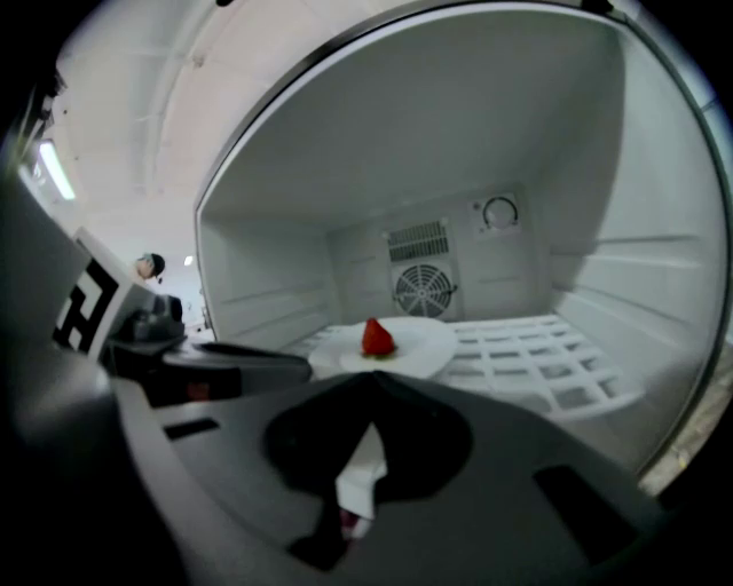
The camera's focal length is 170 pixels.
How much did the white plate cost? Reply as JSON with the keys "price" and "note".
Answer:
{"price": null, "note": "The photo can't show what the plate cost, so I can't tell."}
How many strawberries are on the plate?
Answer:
There is one strawberry on the plate.
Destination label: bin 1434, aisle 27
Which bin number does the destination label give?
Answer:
Bin 1434
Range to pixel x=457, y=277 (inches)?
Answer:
approximately 8.7 inches
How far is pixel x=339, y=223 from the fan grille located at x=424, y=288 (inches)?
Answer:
approximately 6.8 inches
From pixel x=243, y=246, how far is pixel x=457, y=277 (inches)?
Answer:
approximately 11.2 inches
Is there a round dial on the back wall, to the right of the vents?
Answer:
Yes, there is a round dial on the back wall to the right of the vents.
